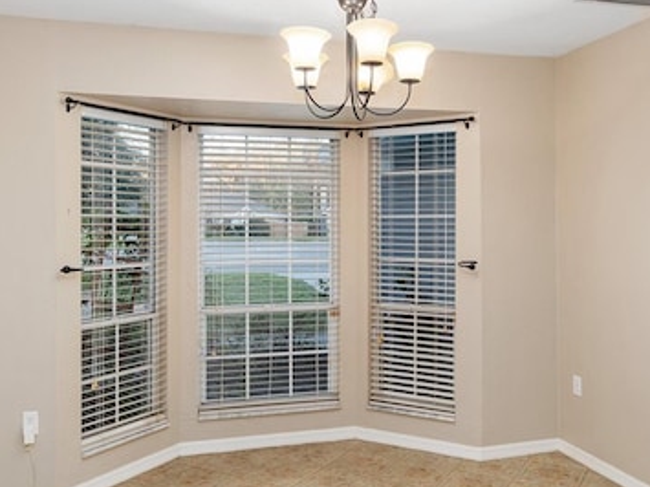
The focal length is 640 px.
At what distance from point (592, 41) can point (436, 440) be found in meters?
2.61

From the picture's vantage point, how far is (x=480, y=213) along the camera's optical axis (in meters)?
3.87

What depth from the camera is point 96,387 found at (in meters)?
3.57

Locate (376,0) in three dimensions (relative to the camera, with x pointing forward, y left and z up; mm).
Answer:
(2993, -246, 1154)

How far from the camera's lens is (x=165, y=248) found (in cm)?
395

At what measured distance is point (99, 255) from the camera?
355 cm

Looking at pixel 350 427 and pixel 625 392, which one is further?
pixel 350 427

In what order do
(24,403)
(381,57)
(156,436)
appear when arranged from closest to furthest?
1. (381,57)
2. (24,403)
3. (156,436)

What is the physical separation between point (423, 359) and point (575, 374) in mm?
940

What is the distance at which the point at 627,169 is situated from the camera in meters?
3.39

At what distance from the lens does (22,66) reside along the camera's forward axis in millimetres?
3234

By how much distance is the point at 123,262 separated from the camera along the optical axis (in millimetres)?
3692

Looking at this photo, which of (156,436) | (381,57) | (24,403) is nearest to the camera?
(381,57)

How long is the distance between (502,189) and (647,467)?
1.73 meters

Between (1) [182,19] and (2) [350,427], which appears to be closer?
(1) [182,19]

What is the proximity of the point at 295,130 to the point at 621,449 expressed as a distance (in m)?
2.72

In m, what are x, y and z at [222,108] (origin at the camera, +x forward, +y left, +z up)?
(3.74, 0.60, 0.79)

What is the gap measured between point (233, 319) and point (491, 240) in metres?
1.72

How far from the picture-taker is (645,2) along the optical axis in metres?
2.96

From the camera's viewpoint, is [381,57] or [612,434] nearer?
[381,57]

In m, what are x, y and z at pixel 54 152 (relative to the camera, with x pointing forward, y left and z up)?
(3.27, 1.37, 0.46)

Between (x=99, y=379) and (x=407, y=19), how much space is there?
2568 millimetres

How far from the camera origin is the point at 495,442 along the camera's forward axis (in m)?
3.93
